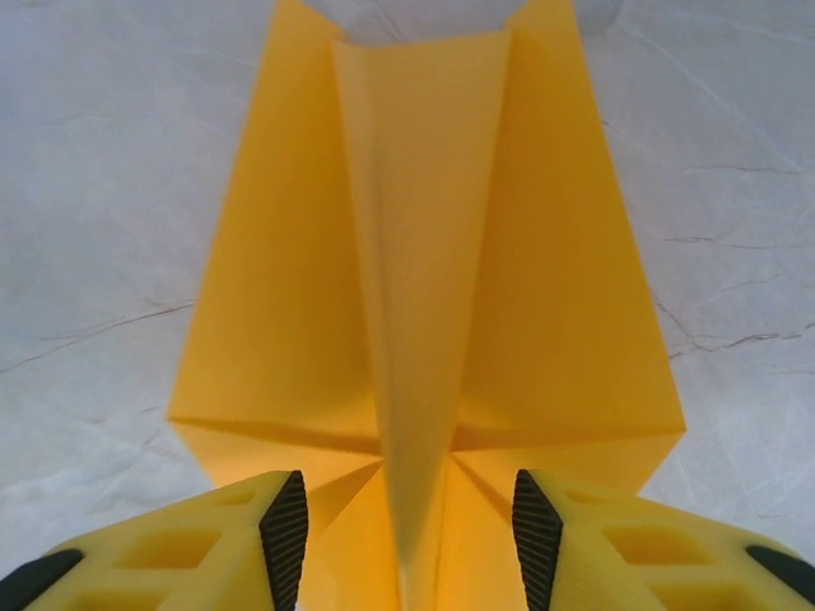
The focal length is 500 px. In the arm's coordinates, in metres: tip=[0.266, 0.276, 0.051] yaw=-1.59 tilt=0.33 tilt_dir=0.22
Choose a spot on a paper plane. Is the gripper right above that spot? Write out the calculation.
Paper plane: pixel (420, 255)
Spot straight below the gripper: (421, 419)
Offset right in the image ≈ 0.001 m
Offset up in the image ≈ 0.043 m
Image right, in the arm's axes = (cos(yaw), sin(yaw)) = (cos(-1.59), sin(-1.59)) = (-0.019, -1.000)
Image up, in the arm's axes = (-sin(yaw), cos(yaw)) = (1.000, -0.019)
Move = offset right × image right + offset up × image up = 0.001 × (-0.019, -1.000) + 0.043 × (1.000, -0.019) = (0.043, -0.002) m
Goal = tip + move = (0.266, 0.276) + (0.043, -0.002) = (0.309, 0.274) m
Length of the move = √(0.043² + (-0.002)²) = 0.043 m
Lined up (within 0.02 m)? 0.043 ≥ 0.02, so no
